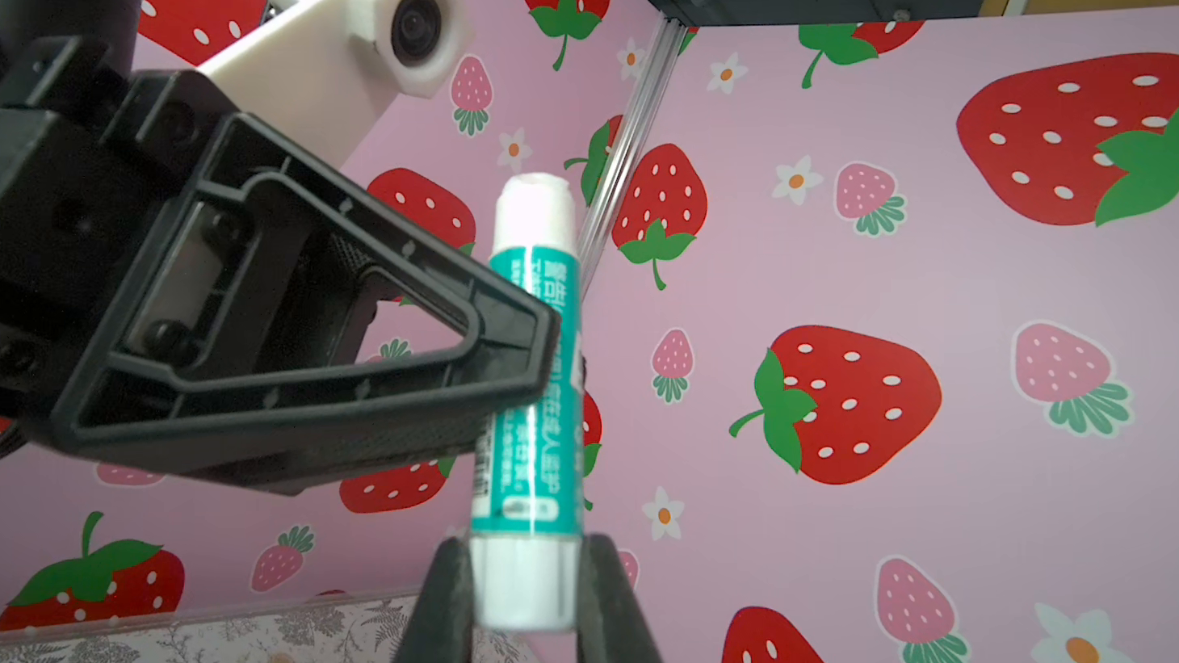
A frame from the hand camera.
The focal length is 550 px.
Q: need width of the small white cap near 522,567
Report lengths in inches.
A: 0.6
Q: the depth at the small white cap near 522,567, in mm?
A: 83
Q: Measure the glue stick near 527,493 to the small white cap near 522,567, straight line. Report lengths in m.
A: 0.010
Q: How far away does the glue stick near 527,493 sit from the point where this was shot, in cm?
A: 8.6
